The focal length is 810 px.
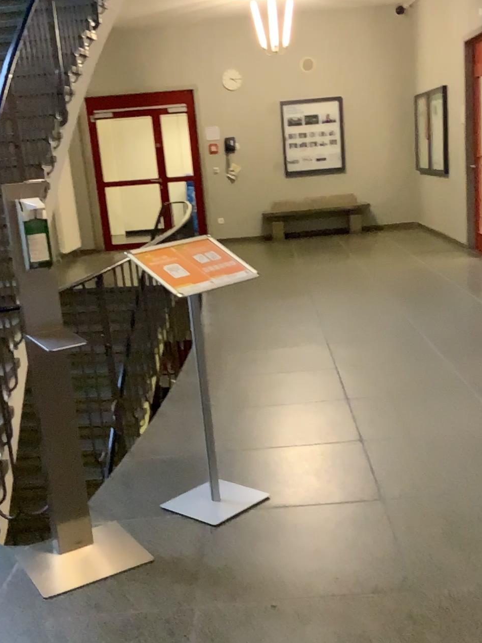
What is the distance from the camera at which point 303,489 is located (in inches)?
132

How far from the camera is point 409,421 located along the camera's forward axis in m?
4.06

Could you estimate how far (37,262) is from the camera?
2813 mm

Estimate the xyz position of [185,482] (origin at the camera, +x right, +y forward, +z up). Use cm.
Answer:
(-24, 354, -70)

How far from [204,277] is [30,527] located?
1200 millimetres

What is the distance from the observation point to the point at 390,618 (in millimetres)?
2377

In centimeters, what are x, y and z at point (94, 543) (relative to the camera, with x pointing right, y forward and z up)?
(-54, 301, -82)

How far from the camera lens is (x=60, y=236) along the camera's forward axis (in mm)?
2763

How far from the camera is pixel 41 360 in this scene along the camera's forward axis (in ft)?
9.06

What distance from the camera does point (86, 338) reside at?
3.93 m

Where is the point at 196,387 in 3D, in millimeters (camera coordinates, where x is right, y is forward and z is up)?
(-263, 4854, -396)

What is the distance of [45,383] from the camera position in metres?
2.82

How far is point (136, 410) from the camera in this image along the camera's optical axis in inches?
161
